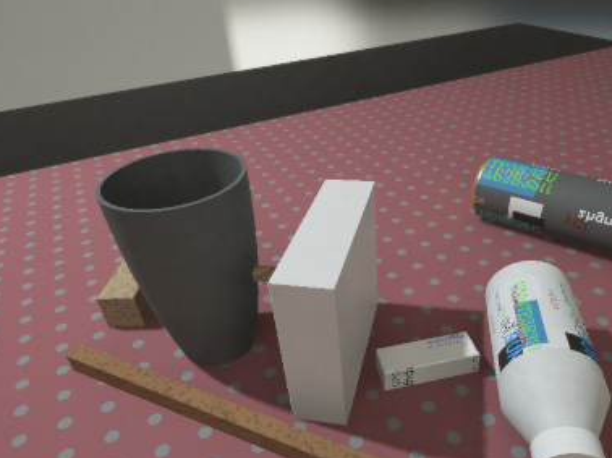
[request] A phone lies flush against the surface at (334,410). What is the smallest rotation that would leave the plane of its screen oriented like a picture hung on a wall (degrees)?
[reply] 0
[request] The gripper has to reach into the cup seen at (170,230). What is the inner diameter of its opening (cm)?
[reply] 7.2
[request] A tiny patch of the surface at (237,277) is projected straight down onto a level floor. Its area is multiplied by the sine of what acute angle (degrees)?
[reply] 6
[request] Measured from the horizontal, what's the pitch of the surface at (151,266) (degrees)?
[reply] 86
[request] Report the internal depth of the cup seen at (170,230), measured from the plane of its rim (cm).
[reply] 11.2
